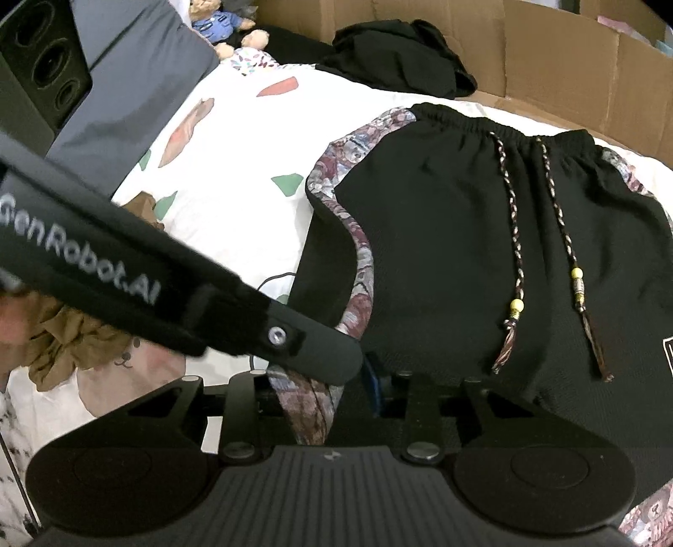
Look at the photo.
Prompt: Give me the range from the camera to pixel (x=589, y=338). Give it in centimeters.
Response: I'd say 19.0 cm.

Prompt: Pixel (x=337, y=73) — depth, in centimeters?
Response: Roughly 51.6 cm.

Prompt: Need depth of pixel (x=226, y=78) from the camera. Give it in centimeters.
Response: Estimated at 52.9 cm.

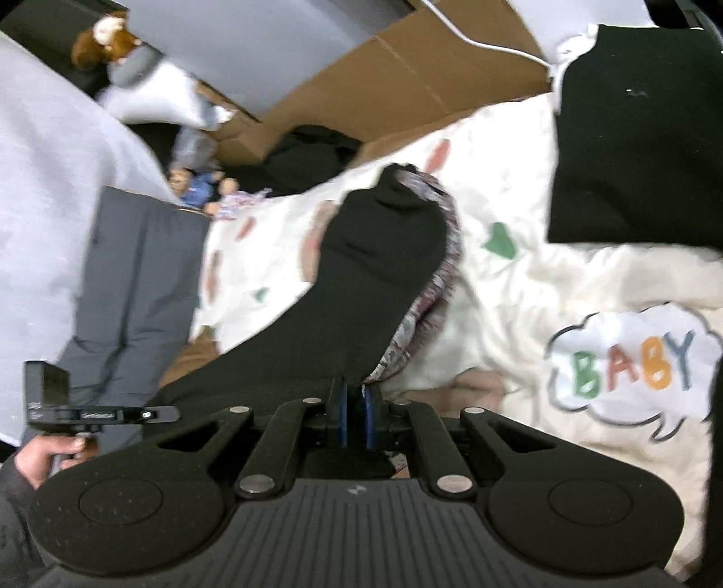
Prompt: Give me the range from the camera to pixel (x=217, y=424). Give it in centimeters.
Response: I'd say 7.9 cm.

Prompt: Pixel (x=588, y=344) — depth, in centimeters?
Response: Roughly 23.6 cm.

Prompt: Need depth of pixel (x=167, y=49) from the camera. Give it in centimeters.
Response: Estimated at 61.8 cm.

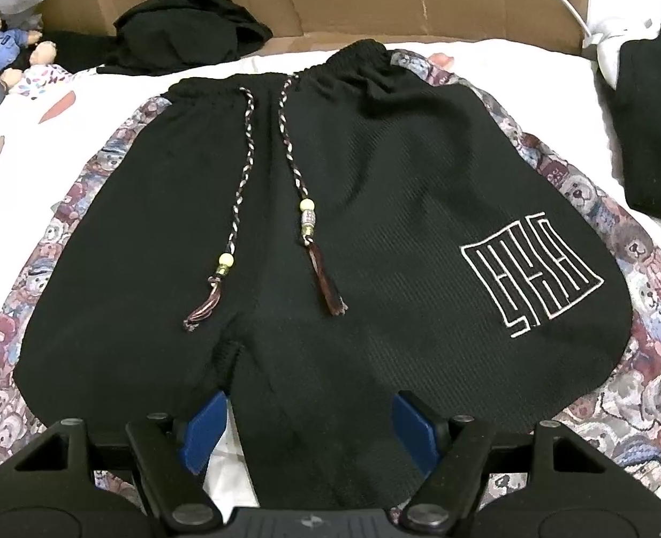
Prompt: Give me the range from the camera to the black garment seen at (x=192, y=27). Give it in centimeters.
Response: I'd say 53.1 cm.

Prompt: Pixel (x=158, y=342) — depth, in centimeters?
Response: Roughly 26.4 cm.

Prompt: Need depth of pixel (x=19, y=403) from the camera. Give it in centimeters.
Response: Estimated at 26.6 cm.

